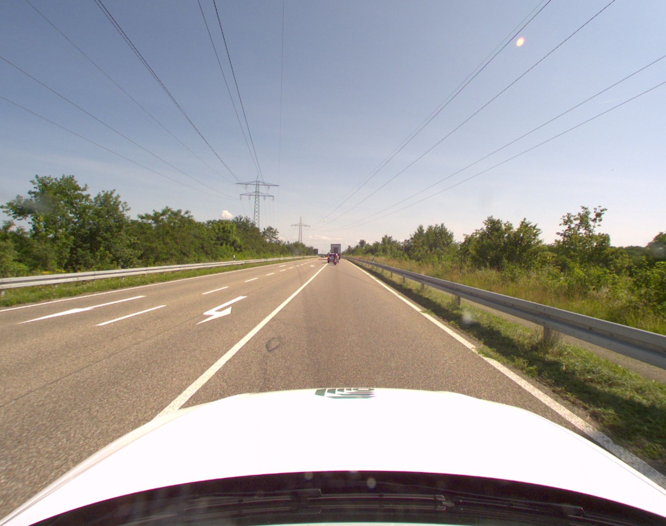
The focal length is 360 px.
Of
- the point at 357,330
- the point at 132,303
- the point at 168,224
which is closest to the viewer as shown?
the point at 357,330

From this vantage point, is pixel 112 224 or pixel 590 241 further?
pixel 112 224

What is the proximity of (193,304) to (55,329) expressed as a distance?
12.3 feet

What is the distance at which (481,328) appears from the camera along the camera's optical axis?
6.66 metres

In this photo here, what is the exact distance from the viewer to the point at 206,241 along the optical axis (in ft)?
151

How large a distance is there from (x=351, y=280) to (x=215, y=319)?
12.6 m

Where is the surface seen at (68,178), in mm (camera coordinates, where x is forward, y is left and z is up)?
(27052, 19537, 6156)

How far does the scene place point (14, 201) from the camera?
2631cm

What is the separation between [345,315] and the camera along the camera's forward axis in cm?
894

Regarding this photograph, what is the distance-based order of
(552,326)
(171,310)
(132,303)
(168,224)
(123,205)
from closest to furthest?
1. (552,326)
2. (171,310)
3. (132,303)
4. (123,205)
5. (168,224)

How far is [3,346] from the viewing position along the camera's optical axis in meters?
6.18

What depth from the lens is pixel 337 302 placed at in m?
11.1

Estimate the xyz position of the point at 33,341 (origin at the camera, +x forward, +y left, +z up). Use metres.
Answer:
(6.53, 5.26, -1.35)

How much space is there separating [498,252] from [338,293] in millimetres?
13170

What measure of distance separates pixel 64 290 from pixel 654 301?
1751 centimetres

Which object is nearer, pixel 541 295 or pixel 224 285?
pixel 541 295

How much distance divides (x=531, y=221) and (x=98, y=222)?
30.2m

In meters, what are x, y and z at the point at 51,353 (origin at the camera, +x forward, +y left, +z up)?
(5.64, 4.26, -1.35)

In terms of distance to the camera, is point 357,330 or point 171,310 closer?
point 357,330

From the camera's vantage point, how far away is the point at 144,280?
1766 cm

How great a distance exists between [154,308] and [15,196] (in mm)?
24932

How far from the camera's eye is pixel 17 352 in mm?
5756

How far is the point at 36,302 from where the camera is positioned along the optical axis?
1142 cm
